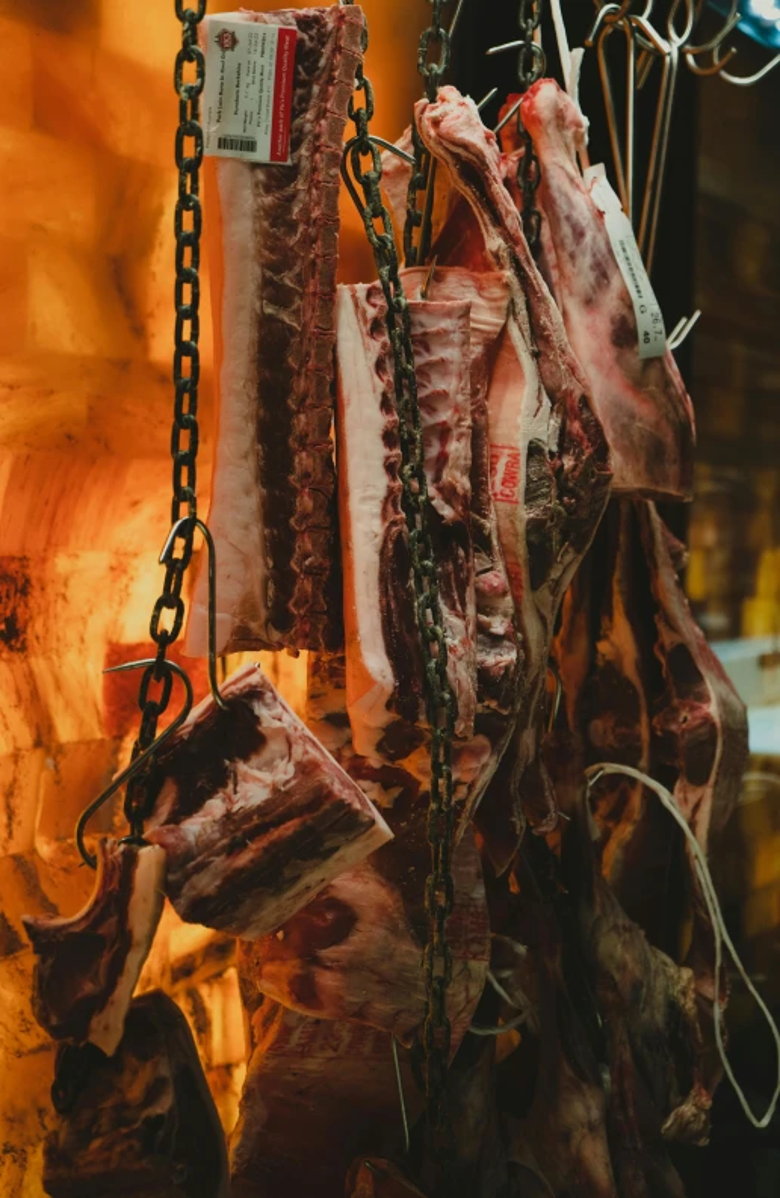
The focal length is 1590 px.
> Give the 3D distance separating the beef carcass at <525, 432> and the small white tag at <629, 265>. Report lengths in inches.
About 11.6 inches, straight-line.
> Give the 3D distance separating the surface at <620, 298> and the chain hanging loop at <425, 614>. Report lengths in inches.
About 20.1 inches, straight-line.
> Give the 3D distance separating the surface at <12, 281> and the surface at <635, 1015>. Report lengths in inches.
About 44.1 inches, straight-line.
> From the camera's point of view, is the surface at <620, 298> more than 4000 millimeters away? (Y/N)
N
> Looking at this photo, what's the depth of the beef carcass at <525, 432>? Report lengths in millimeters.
1610 millimeters from the camera.
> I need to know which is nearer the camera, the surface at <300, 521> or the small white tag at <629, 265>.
It looks like the surface at <300, 521> is nearer.
